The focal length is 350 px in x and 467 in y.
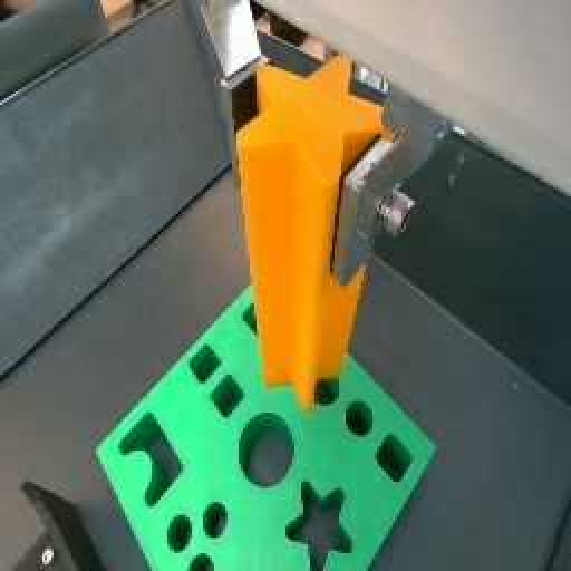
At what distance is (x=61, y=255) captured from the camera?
465 mm

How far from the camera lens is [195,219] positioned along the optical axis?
53.7 centimetres

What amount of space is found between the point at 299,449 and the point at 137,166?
1.278 ft

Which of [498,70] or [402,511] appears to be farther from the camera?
[402,511]

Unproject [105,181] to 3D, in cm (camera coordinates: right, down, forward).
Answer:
(-24.7, -11.1, 49.4)

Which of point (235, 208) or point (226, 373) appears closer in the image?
point (226, 373)

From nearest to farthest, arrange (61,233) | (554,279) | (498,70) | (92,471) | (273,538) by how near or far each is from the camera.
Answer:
(498,70) → (273,538) → (554,279) → (92,471) → (61,233)

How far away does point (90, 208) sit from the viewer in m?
0.483

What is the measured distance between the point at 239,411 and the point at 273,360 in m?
0.156

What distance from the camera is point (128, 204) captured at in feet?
1.668

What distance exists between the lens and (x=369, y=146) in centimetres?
12.0

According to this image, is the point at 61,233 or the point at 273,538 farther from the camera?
the point at 61,233

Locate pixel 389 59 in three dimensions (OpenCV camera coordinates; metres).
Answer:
(0.025, -0.038, 0.077)

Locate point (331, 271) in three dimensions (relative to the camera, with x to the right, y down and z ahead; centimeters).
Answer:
(2.1, -0.4, 14.2)

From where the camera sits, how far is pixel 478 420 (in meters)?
0.372

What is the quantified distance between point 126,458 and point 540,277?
419 millimetres

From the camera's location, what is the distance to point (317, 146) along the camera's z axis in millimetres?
118

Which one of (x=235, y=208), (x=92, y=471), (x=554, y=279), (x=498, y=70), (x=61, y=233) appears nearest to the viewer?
(x=498, y=70)

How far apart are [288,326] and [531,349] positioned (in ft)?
1.073

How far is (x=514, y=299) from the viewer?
14.20 inches

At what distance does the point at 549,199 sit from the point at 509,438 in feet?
0.615

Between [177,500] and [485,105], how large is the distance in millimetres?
326

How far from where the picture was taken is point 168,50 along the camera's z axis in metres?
0.536
